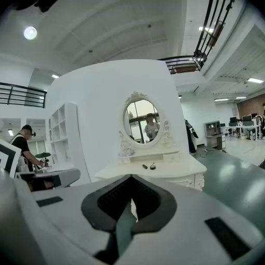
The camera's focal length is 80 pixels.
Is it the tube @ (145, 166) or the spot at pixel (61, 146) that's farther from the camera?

the spot at pixel (61, 146)

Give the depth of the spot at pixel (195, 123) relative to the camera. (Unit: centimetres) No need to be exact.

303 cm

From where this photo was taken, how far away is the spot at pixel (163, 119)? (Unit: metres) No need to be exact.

0.84 m

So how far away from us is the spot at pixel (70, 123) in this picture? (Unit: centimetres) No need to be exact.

114 cm

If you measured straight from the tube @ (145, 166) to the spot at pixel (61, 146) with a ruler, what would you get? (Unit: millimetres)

1872 mm

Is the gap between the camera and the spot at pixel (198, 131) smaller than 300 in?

yes

